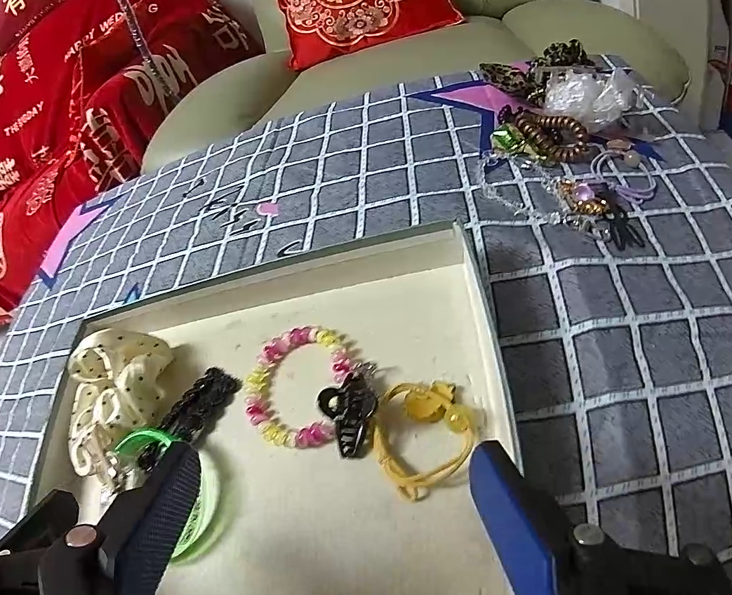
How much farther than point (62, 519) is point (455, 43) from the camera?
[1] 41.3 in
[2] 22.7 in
2
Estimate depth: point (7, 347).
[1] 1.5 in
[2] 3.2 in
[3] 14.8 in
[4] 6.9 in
3
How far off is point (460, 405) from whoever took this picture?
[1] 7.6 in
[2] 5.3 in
1
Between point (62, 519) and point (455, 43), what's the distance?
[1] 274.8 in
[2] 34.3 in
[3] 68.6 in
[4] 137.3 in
2
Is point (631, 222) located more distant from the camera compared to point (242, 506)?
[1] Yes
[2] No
1
